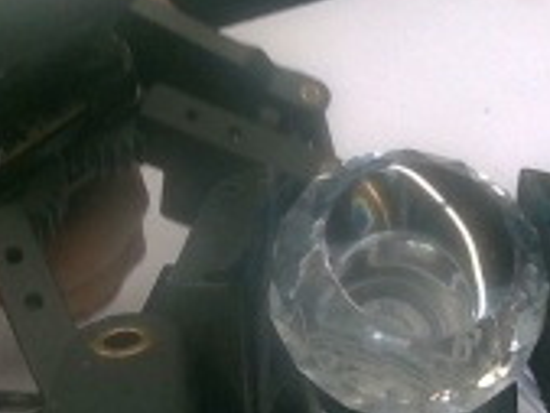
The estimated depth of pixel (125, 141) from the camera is 6.3 inches.
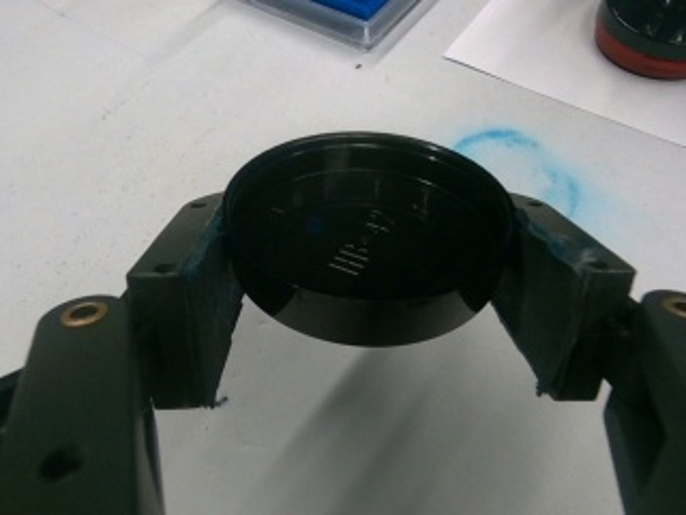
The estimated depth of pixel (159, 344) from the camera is 3.0 inches.
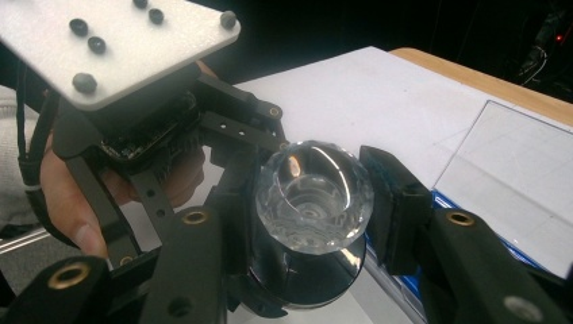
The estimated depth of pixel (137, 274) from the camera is 2.5 inches.
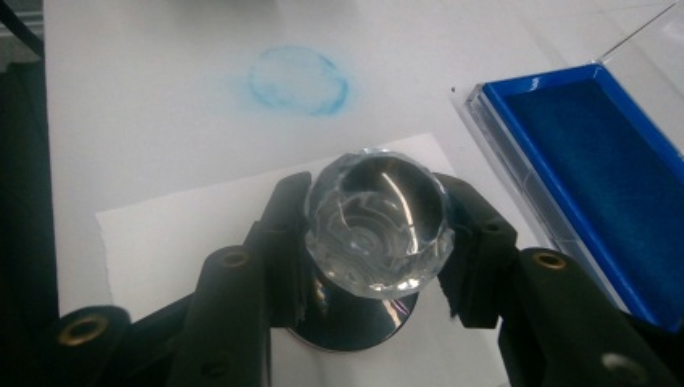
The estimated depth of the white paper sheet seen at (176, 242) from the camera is 5.0 inches.
